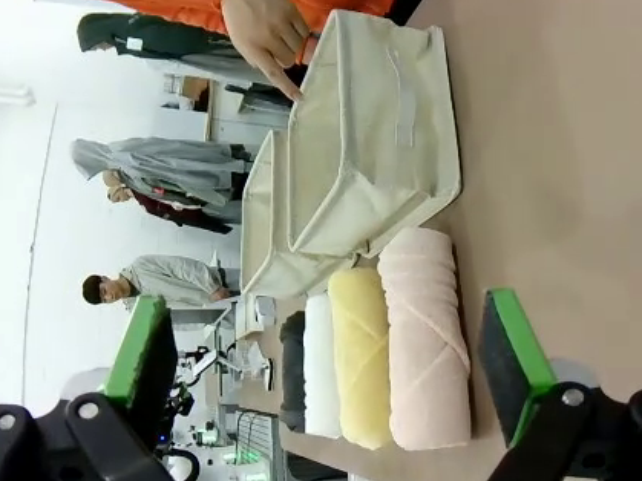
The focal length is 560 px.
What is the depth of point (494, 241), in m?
0.50
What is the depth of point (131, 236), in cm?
438.8
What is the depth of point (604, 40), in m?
0.38
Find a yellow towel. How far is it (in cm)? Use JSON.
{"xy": [360, 330], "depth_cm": 64.6}
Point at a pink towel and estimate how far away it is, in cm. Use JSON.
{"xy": [429, 356], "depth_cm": 48.9}
